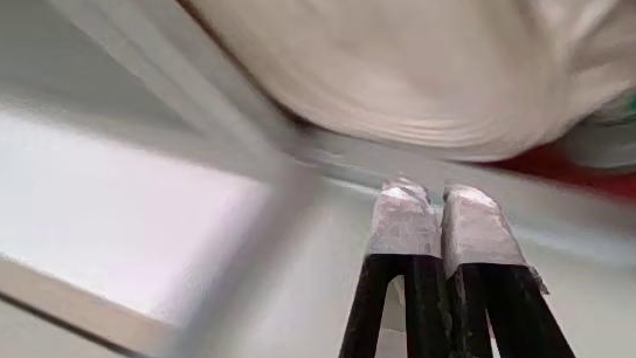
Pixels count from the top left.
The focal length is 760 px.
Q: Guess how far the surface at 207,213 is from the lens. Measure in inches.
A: About 24.8 in
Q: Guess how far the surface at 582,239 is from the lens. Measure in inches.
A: About 17.2 in
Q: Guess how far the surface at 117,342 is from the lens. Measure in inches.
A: About 24.9 in
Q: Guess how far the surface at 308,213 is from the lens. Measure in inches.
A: About 22.1 in
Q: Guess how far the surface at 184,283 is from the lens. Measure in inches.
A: About 24.1 in
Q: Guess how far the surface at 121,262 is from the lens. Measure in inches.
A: About 25.6 in
